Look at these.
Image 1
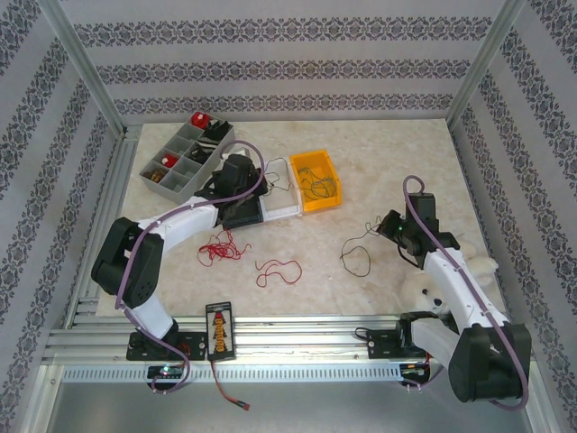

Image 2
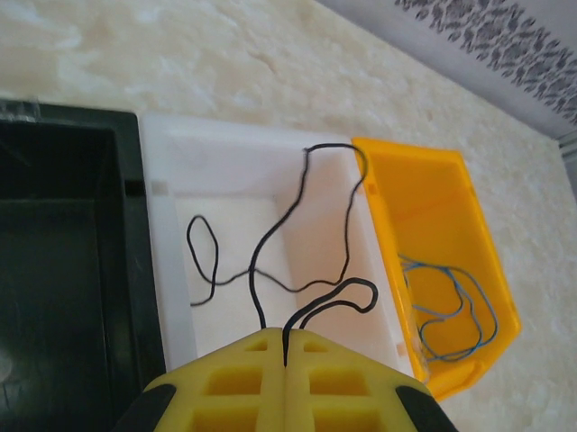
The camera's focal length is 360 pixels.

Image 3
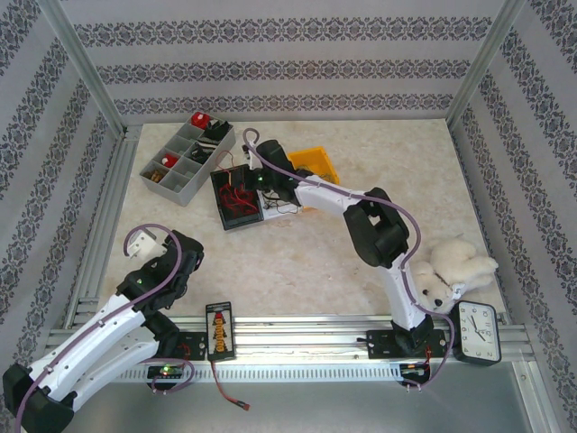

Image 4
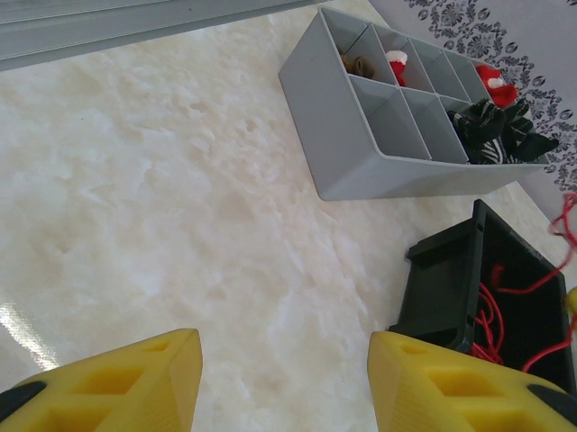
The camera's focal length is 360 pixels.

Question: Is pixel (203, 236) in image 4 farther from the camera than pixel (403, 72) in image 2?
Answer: No

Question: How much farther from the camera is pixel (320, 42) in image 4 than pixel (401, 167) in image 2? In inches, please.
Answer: 2.1

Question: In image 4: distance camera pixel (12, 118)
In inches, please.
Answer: 8.7

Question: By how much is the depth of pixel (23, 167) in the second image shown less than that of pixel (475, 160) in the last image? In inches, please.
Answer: 7.9

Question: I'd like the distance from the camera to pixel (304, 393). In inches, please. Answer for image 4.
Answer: 9.5

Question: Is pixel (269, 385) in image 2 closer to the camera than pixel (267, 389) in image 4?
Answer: Yes

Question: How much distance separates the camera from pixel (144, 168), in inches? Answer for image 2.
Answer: 5.6

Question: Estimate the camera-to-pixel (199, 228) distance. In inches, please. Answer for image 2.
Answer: 9.0

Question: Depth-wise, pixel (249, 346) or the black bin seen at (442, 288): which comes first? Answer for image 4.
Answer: pixel (249, 346)

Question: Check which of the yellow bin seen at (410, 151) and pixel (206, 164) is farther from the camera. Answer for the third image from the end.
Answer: yellow bin seen at (410, 151)

